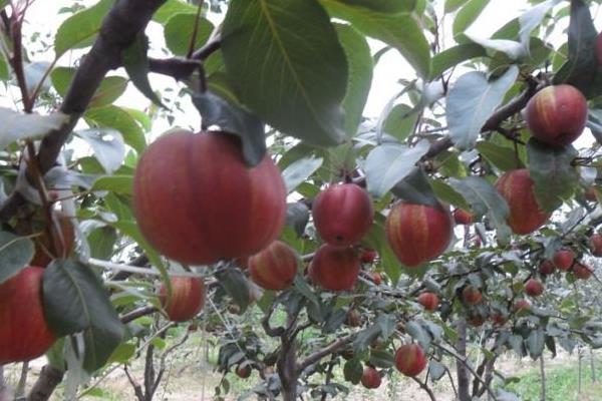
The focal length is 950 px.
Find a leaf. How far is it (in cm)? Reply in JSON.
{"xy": [355, 75], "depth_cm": 69.5}
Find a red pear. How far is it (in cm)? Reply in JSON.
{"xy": [343, 214], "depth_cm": 81.9}
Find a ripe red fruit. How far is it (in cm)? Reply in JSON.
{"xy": [206, 197], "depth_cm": 56.0}
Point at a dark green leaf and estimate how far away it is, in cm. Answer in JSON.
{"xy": [81, 310], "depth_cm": 63.8}
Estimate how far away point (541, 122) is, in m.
0.750
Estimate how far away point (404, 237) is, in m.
0.840
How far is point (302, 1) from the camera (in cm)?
55.3
